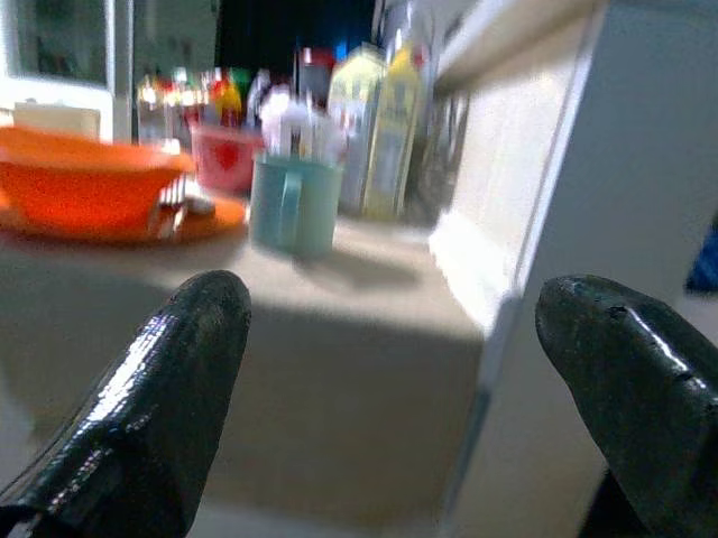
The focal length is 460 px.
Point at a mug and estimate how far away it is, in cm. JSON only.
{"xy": [295, 191], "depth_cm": 36.9}
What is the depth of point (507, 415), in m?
0.33
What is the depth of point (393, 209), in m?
0.65
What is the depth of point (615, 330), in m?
0.07
